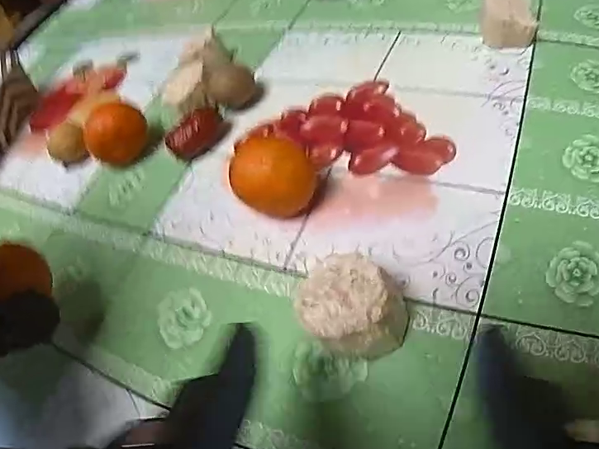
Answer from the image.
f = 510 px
The real width of the orange near (274, 177) is roughly 1.2 in.
In camera coordinates, the orange near (274, 177) has a depth of 6.7 in.
